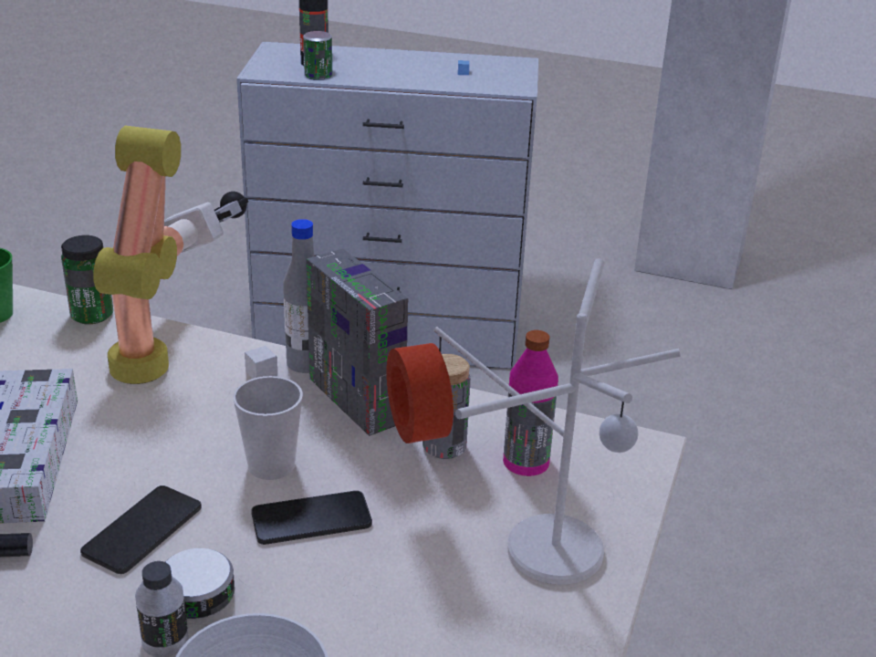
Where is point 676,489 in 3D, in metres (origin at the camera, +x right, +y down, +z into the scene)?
(0.606, 0.409, 2.929)

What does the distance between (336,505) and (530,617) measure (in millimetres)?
292

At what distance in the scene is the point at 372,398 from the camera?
155.2 centimetres

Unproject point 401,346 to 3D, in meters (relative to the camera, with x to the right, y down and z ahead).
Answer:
(-0.049, 0.024, 1.539)

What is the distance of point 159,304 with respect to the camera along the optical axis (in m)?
3.63

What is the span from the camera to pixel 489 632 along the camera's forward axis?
4.202 feet

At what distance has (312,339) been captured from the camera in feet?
5.41

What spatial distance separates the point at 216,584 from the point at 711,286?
9.351 ft

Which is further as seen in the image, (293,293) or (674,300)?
(674,300)

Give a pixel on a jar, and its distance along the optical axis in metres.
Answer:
[81,280], 1.758 metres

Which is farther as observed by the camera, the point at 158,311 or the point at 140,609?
the point at 158,311

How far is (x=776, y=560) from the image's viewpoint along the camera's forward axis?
2.71 meters

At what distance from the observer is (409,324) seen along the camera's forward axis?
3316mm

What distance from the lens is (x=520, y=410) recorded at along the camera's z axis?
1469 millimetres

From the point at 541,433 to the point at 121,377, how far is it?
61.9 cm

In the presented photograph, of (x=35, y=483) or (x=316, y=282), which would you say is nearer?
(x=35, y=483)

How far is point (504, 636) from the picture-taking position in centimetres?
127.7

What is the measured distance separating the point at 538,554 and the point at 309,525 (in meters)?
0.28
